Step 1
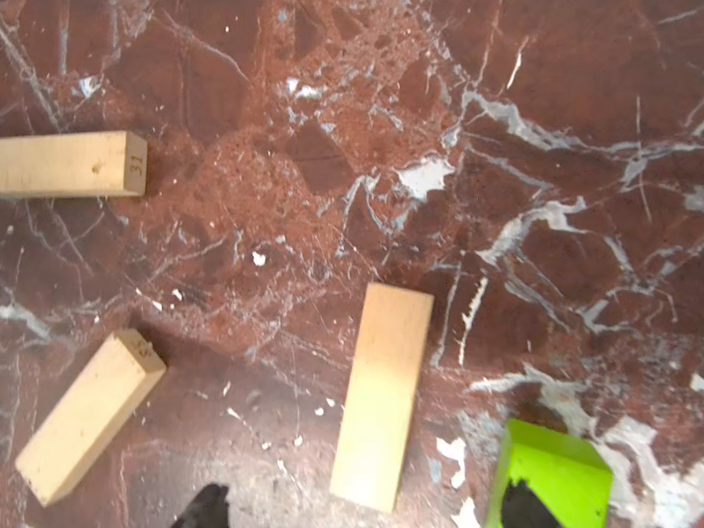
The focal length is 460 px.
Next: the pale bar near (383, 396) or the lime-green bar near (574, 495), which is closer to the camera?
Going with the lime-green bar.

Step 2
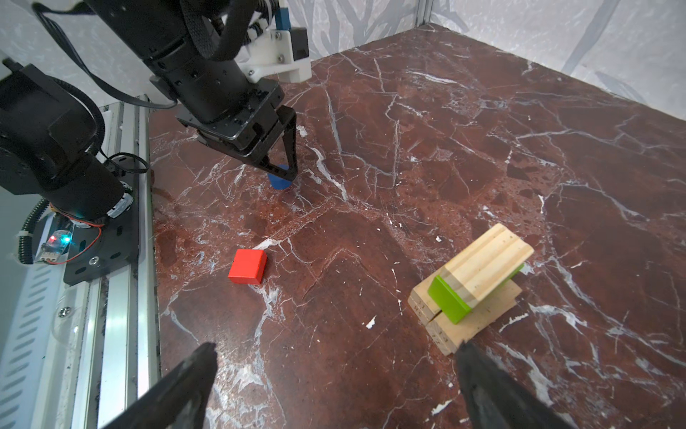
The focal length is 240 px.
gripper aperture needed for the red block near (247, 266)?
About 3.4 centimetres.

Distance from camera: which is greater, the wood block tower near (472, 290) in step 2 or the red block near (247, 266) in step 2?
The red block sits farther back.

